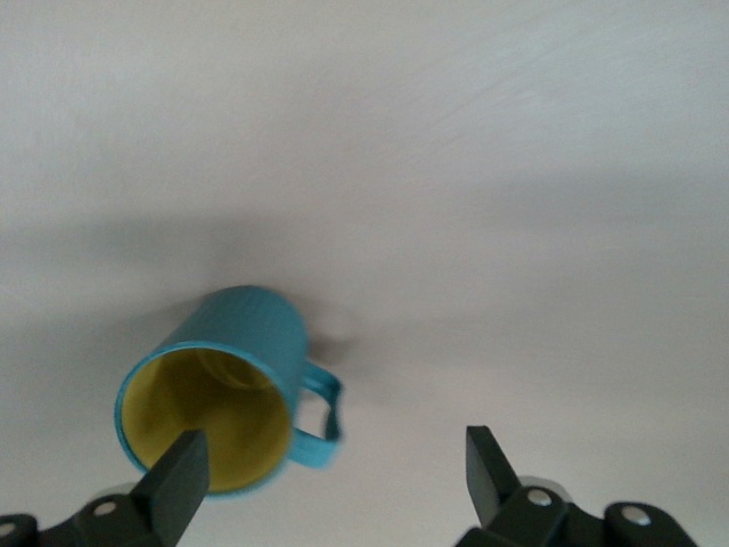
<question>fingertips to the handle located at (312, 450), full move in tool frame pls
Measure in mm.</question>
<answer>About 20 millimetres left, 53 millimetres down and 87 millimetres forward.</answer>
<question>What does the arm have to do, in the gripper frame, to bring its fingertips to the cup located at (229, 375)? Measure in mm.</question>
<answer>In the end effector's own frame, reaching the cup located at (229, 375) takes a move of 79 millimetres left, 21 millimetres down and 126 millimetres forward.</answer>
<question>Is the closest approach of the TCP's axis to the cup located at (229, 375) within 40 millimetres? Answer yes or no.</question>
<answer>No.</answer>
